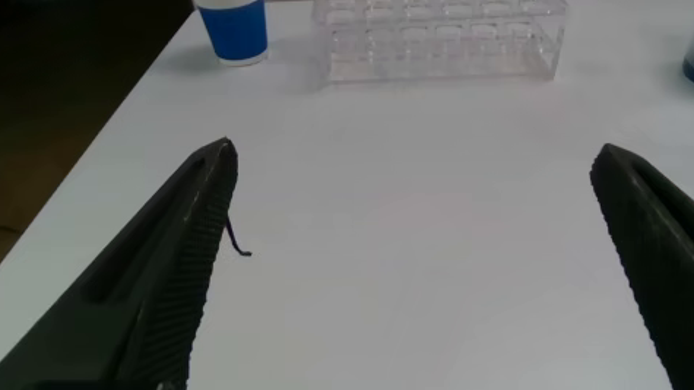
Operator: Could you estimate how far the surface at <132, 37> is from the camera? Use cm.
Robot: 251.1 cm
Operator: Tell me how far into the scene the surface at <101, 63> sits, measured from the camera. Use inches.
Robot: 91.0 in
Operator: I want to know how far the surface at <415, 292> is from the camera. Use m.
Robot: 0.293 m
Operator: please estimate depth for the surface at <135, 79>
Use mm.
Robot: 2177 mm
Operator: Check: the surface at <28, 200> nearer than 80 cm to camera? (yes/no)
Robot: No
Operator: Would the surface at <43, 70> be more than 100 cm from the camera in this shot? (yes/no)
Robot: Yes
